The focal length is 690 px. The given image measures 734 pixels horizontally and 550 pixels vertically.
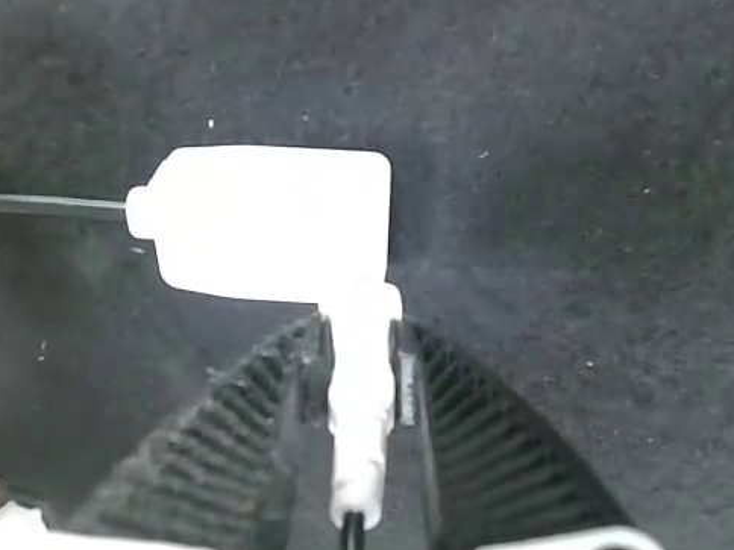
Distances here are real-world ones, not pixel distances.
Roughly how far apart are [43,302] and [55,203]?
0.096 ft

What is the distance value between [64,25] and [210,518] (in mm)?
104

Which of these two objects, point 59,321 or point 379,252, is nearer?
point 379,252

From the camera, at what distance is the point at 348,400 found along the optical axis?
11.8cm

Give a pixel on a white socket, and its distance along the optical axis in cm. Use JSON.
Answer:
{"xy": [269, 223], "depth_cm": 14.4}

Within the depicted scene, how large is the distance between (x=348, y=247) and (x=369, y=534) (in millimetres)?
116

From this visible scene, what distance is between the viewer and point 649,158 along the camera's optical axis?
5.68 inches

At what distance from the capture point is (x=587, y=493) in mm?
87

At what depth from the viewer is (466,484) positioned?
0.09 meters

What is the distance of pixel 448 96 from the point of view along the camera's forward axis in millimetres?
140

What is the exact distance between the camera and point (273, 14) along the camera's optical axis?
0.13 m

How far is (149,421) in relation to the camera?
0.648ft

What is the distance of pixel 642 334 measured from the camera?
17.0cm

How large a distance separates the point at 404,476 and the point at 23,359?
108 mm

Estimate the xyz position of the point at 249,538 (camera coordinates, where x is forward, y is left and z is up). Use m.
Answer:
(0.083, 0.014, -0.031)

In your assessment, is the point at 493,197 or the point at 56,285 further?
the point at 56,285

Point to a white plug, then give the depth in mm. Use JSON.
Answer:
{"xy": [364, 414], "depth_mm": 117}

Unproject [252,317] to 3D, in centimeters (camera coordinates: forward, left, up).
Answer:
(17.5, 2.9, -1.1)
